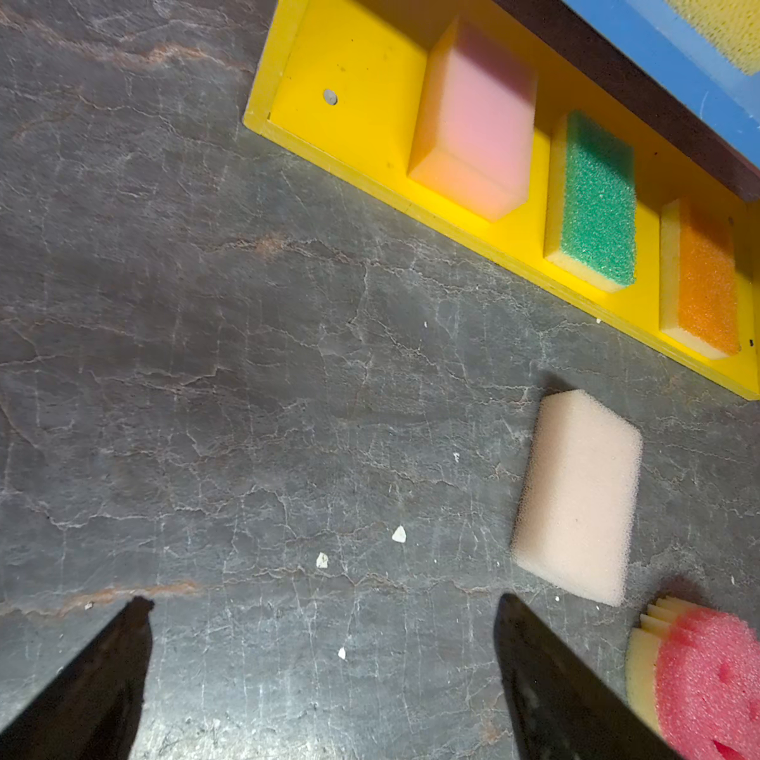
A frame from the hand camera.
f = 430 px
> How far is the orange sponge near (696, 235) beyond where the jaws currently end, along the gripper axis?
31.0 cm in the pointing direction.
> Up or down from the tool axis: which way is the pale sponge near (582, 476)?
To aim directly at the pale sponge near (582, 476), the end effector must shift, in its own frame, down.
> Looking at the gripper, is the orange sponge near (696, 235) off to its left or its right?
Right, I think.
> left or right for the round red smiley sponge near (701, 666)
Should be right.
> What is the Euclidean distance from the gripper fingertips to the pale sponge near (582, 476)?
Estimated at 24.1 cm.
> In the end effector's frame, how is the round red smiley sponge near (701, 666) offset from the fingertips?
You'd move 24.0 cm right, 18.4 cm down and 10.0 cm forward.
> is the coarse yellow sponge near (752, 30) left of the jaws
no
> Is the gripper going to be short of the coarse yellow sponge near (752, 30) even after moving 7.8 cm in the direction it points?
yes
